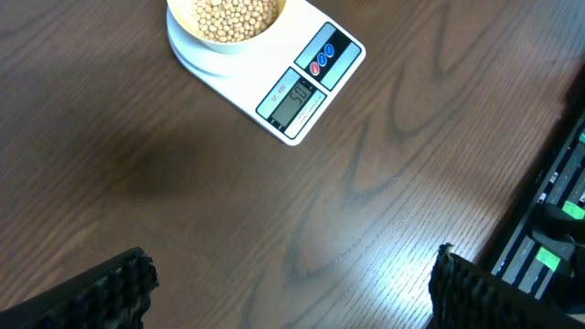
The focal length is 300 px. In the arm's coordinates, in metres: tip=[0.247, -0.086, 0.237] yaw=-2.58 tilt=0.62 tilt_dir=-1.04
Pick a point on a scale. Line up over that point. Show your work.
Scale: at (281, 79)
Going straight down, the gripper lands at: (289, 230)
Offset right in the image ~ -0.012 m
Offset up in the image ~ 0.172 m
Image right, in the arm's axes = (cos(yaw), sin(yaw)) = (cos(-2.58), sin(-2.58)) = (-0.846, -0.533)
Image up, in the arm's axes = (-sin(yaw), cos(yaw)) = (0.533, -0.846)
Move = offset right * image right + offset up * image up = -0.012 * (-0.846, -0.533) + 0.172 * (0.533, -0.846) = (0.102, -0.139) m
Goal = tip + move = (0.247, -0.086) + (0.102, -0.139) = (0.349, -0.225) m
Length of the move = sqrt(0.102**2 + (-0.139)**2) = 0.172 m
Lined up to begin with (within 0.02 m)? 0.172 >= 0.02, so no
